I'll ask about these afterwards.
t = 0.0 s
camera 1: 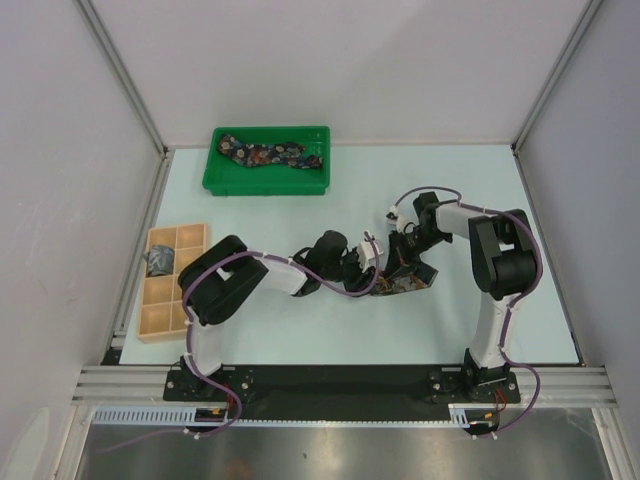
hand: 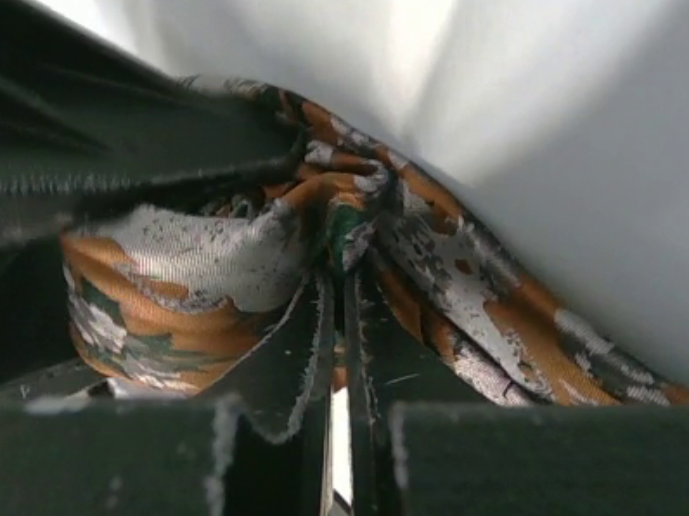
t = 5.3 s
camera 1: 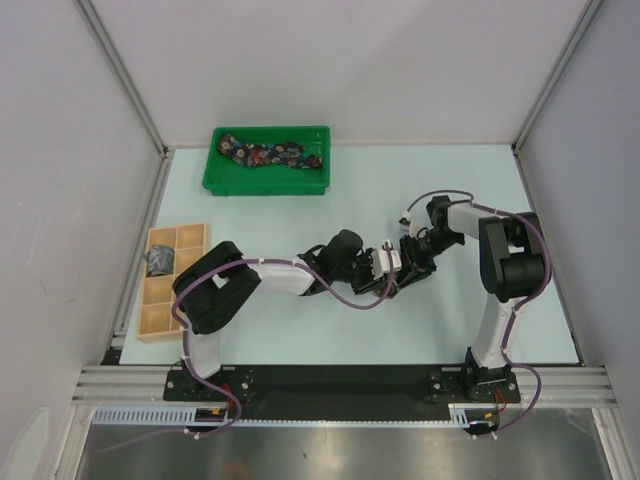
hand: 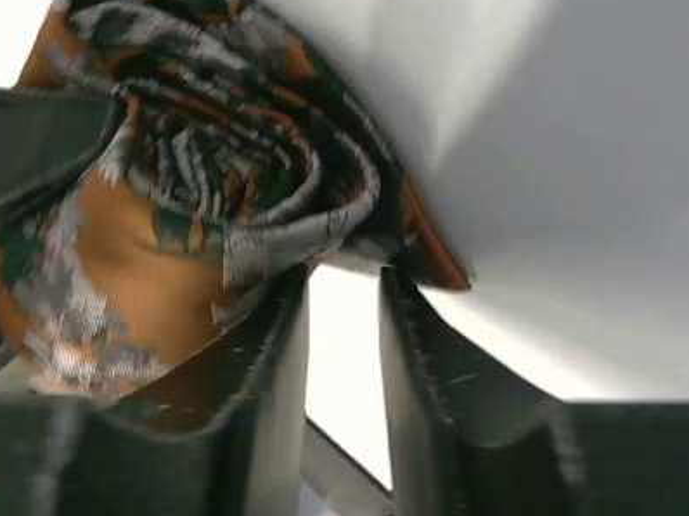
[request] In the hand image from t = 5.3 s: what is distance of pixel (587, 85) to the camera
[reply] About 9.9 cm.
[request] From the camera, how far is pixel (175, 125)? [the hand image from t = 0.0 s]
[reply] The camera is 15.5 cm from pixel (175, 125).
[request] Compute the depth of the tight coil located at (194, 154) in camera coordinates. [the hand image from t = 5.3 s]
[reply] 13.4 cm, roughly.
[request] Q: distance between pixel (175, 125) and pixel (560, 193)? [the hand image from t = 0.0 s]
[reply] They're about 8.7 cm apart.
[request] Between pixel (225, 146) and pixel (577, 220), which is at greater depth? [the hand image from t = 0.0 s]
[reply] My answer is pixel (225, 146).
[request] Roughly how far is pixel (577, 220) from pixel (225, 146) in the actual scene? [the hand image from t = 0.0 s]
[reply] I'd say 7.8 cm.
